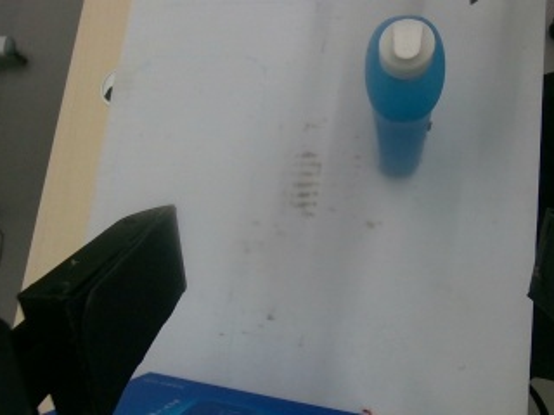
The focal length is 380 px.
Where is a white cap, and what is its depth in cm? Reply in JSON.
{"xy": [405, 38], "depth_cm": 21.3}
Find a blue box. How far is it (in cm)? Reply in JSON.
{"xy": [158, 393], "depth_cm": 36.0}
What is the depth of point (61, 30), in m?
1.332
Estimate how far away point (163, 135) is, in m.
0.455
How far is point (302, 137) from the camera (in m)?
0.424
